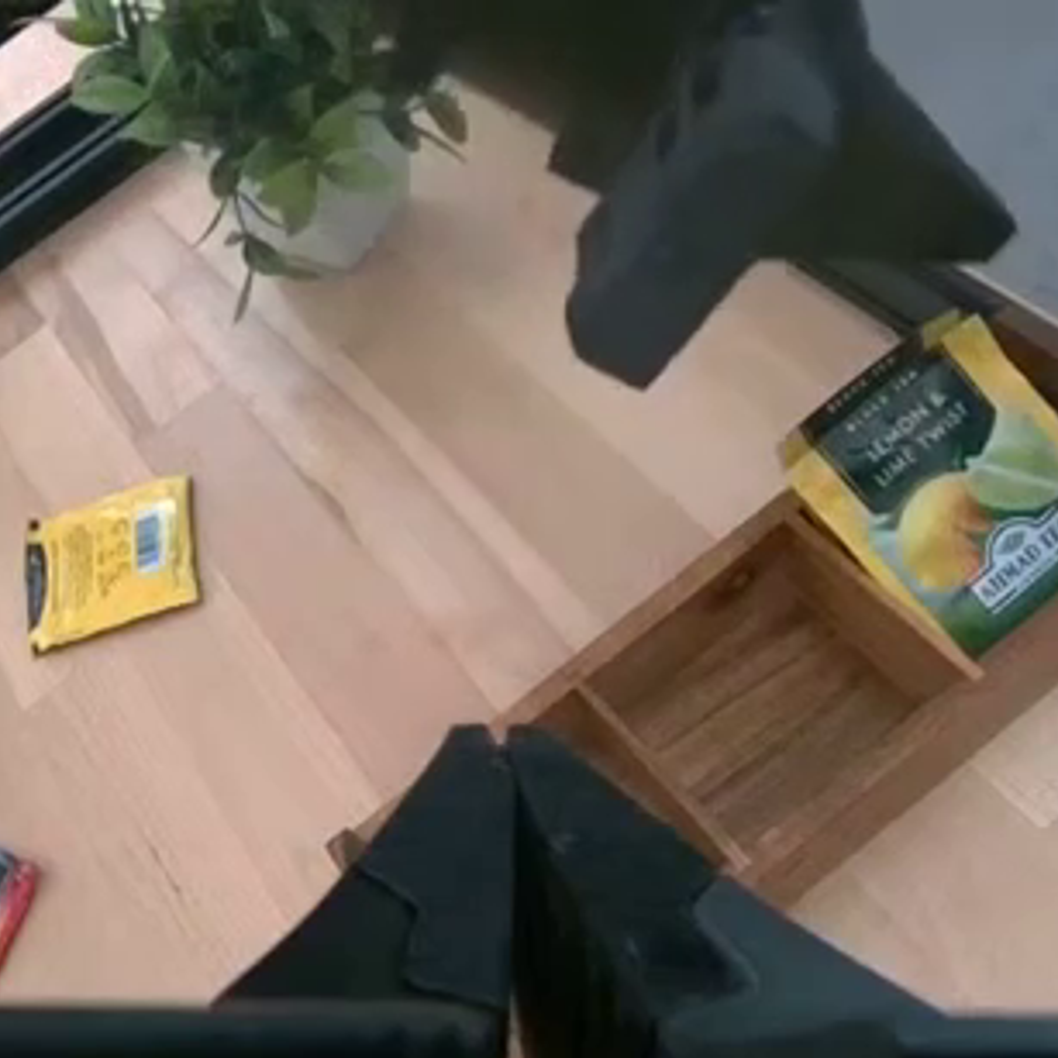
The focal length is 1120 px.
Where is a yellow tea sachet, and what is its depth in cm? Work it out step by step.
Pixel: (945, 477)
Edge pixels: (862, 373), (1048, 599)
Size in pixels = √((1048 - 862)² + (599 - 373)²) = 293 px
Real size ≈ 7.7 cm
Depth = focal length · real size / size in pixels = 1120 · 7.7 / 293 = 29.4 cm
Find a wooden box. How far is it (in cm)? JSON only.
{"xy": [770, 701], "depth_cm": 33.5}
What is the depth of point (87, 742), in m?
0.415
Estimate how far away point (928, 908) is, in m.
0.301
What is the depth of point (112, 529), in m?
0.458
